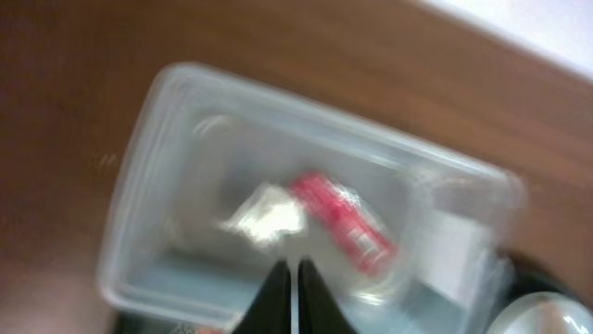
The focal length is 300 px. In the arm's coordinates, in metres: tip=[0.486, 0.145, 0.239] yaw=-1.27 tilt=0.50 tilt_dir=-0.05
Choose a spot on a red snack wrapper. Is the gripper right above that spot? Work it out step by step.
Red snack wrapper: at (330, 200)
Going straight down, the gripper lands at: (257, 200)
Gap right in the picture ≈ 0.082 m
Gap up in the picture ≈ -0.001 m
Picture right, in the arm's axes = (cos(yaw), sin(yaw)) = (cos(-1.27), sin(-1.27)) = (0.296, -0.955)
Picture up, in the arm's axes = (-sin(yaw), cos(yaw)) = (0.955, 0.296)
Move = gap right × picture right + gap up × picture up = 0.082 × (0.296, -0.955) + (-0.001) × (0.955, 0.296) = (0.023, -0.079) m
Target = tip + move = (0.486, 0.145) + (0.023, -0.079) = (0.509, 0.066) m
Length of the move = √(0.023² + (-0.079)²) = 0.082 m
Lined up (within 0.02 m)? 0.082 ≥ 0.02, so no
